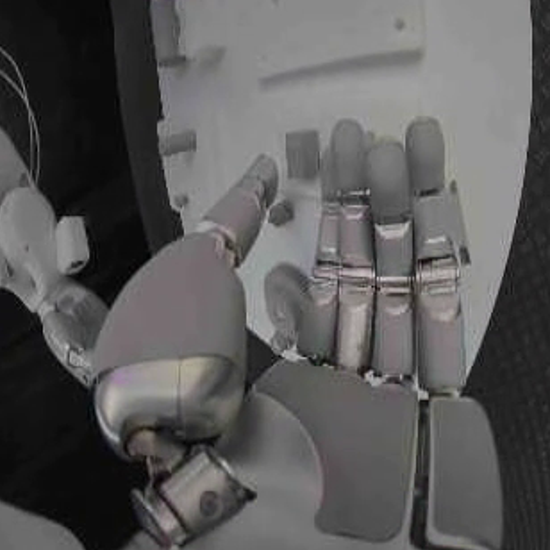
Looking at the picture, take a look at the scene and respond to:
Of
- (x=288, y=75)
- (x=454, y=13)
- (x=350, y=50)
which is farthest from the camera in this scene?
(x=288, y=75)

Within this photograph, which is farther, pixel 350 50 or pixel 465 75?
pixel 350 50

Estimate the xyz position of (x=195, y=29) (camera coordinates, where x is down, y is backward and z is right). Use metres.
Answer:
(-0.162, -0.157, -0.071)

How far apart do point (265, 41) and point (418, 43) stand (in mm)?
97

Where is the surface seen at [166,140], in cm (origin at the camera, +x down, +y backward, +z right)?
(-9.5, -19.8, -10.1)

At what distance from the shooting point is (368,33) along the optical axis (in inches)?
3.36

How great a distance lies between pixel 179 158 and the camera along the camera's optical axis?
25.3cm

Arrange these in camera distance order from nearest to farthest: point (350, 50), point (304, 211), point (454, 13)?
point (454, 13), point (350, 50), point (304, 211)

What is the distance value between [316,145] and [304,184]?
0.026 meters

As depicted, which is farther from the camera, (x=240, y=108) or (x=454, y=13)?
(x=240, y=108)

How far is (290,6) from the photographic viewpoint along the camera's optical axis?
10.5cm

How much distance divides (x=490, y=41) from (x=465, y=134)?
0.121 ft

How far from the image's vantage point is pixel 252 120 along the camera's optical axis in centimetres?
16.7

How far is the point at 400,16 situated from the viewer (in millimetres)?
73

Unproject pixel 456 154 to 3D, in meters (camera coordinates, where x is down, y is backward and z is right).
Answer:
(-0.042, -0.088, 0.084)

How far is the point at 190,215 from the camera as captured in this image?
11.33 inches

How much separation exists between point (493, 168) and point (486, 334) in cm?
7.7

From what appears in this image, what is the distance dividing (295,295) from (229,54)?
0.164 metres

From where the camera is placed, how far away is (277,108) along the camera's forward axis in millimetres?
148

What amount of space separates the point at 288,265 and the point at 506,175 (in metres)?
0.158

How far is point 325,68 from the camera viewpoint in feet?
0.377

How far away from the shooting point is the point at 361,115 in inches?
4.20

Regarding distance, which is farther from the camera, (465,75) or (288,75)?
(288,75)
